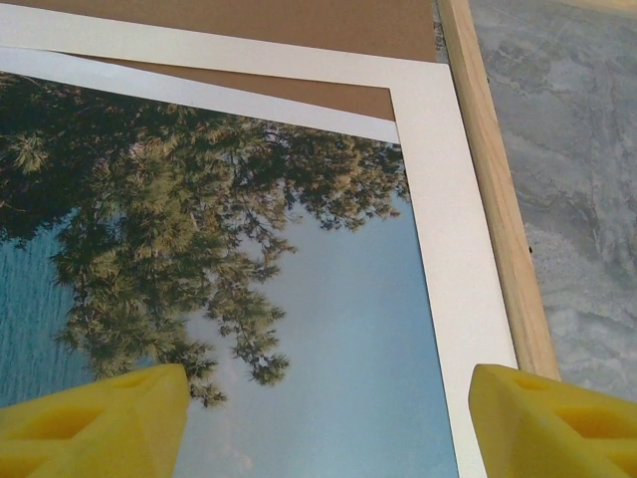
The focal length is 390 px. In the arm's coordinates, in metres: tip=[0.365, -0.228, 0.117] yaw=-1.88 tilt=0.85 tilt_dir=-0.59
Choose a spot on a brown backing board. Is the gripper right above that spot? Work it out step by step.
Brown backing board: at (394, 29)
Where the gripper would land: (266, 385)
Offset right in the picture ≈ 0.075 m
Offset up in the picture ≈ 0.234 m
Picture right, in the arm's axes = (cos(yaw), sin(yaw)) = (cos(-1.88), sin(-1.88)) = (-0.304, -0.953)
Picture up, in the arm's axes = (-sin(yaw), cos(yaw)) = (0.953, -0.304)
Move = offset right × picture right + offset up × picture up = 0.075 × (-0.304, -0.953) + 0.234 × (0.953, -0.304) = (0.200, -0.143) m
Goal = tip + move = (0.365, -0.228) + (0.200, -0.143) = (0.565, -0.371) m
Length of the move = √(0.200² + (-0.143)²) = 0.246 m
Lined up (within 0.02 m)? 0.246 ≥ 0.02, so no
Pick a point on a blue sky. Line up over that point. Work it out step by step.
Blue sky: at (356, 408)
Where the gripper would land: (266, 385)
Offset right in the picture ≈ 0.044 m
Offset up in the picture ≈ -0.010 m
Picture right, in the arm's axes = (cos(yaw), sin(yaw)) = (cos(-1.88), sin(-1.88)) = (-0.304, -0.953)
Picture up, in the arm's axes = (-sin(yaw), cos(yaw)) = (0.953, -0.304)
Move = offset right × picture right + offset up × picture up = 0.044 × (-0.304, -0.953) + (-0.010) × (0.953, -0.304) = (-0.023, -0.039) m
Goal = tip + move = (0.365, -0.228) + (-0.023, -0.039) = (0.342, -0.267) m
Length of the move = √((-0.023)² + (-0.039)²) = 0.045 m
Already lined up (within 0.02 m)? 0.045 ≥ 0.02, so no
